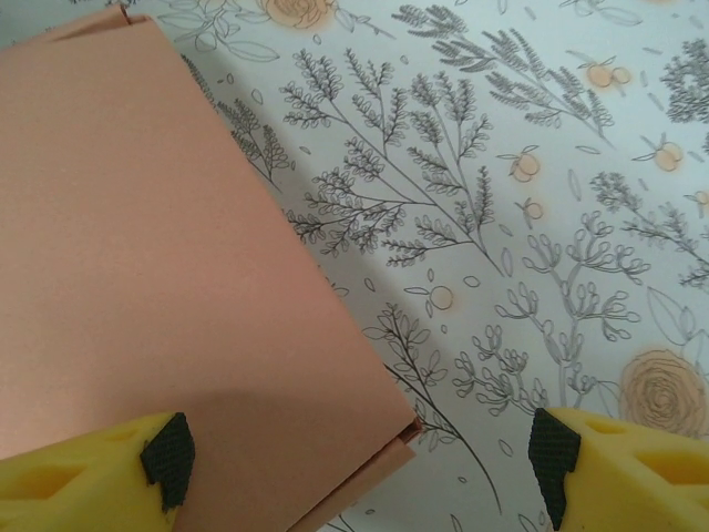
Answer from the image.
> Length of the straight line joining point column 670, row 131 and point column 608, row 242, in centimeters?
6.6
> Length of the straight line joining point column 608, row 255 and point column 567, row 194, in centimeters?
3.0
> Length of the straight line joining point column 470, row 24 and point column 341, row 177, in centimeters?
9.6
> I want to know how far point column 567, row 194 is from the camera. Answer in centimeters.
18.1
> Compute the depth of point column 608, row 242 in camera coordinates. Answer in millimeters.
179
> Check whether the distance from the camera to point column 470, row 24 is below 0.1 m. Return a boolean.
false
